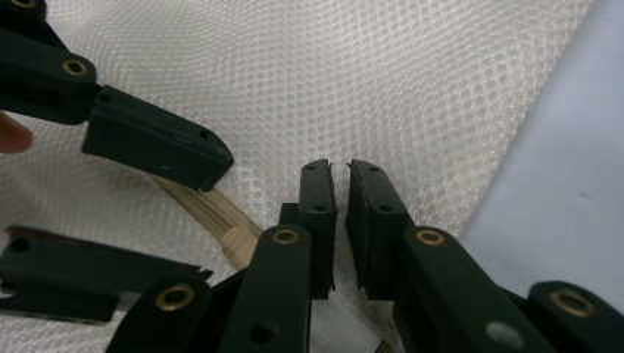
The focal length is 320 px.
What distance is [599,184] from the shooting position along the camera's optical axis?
10.3cm

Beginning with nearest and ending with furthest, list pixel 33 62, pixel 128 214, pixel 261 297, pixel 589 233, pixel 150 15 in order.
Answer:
pixel 261 297, pixel 33 62, pixel 589 233, pixel 128 214, pixel 150 15

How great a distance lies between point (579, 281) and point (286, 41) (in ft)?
0.44

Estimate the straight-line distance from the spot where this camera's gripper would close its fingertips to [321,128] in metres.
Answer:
0.03

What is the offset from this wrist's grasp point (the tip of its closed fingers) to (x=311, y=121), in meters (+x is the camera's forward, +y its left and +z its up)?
(0.003, 0.009, 0.028)

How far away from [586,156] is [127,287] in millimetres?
142

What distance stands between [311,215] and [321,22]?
0.10 meters

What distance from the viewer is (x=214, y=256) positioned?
103 millimetres

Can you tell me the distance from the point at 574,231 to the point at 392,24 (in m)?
0.10

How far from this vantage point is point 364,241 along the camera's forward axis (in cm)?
7.3

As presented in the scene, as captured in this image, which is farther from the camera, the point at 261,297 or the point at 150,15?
the point at 150,15

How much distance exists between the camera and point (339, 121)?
0.373ft

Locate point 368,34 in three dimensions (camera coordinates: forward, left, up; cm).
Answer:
(12.8, -2.3, 5.7)

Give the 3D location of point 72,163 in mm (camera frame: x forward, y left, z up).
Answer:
(136, 102, 6)

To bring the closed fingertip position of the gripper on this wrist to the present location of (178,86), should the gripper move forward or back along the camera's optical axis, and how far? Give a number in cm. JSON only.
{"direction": "forward", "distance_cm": 2.7}

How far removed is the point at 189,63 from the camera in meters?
0.15

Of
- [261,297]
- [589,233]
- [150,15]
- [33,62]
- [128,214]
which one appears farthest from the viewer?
[150,15]

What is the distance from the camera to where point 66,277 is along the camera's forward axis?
2.58 inches

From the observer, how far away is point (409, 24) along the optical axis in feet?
0.42

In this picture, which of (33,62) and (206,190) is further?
(206,190)

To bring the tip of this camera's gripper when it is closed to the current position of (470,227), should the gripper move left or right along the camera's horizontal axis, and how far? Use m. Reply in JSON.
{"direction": "right", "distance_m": 0.044}

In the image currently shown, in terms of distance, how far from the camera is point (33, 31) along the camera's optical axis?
88 mm

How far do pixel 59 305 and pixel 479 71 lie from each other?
0.461ft

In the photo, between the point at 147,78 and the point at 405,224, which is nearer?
the point at 405,224

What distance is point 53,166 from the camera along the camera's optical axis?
0.446 ft

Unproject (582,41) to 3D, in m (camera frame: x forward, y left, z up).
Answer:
(0.121, -0.103, 0.052)

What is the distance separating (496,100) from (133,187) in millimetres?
137
